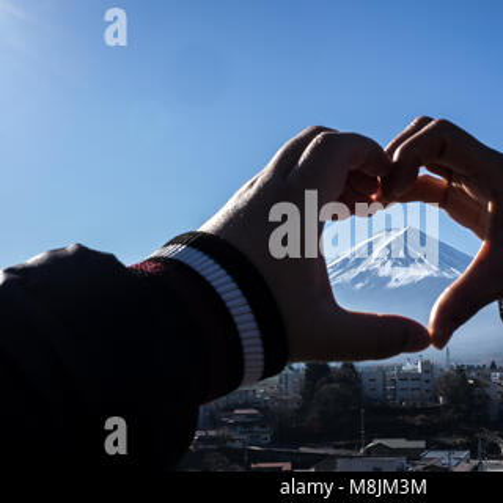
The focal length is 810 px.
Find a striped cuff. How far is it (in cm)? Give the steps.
Position in the image: (236, 301)
Edge pixels: (192, 233), (280, 370)
Apparent size = √((280 − 192)² + (370 − 233)²) = 163 px
Actual size ≈ 8.5 cm
Distance from the camera = focal length × actual size ÷ apparent size = 810 × 8.5 ÷ 163 = 42.2 cm
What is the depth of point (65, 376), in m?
0.345
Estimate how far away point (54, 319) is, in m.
0.350
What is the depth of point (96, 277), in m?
0.368
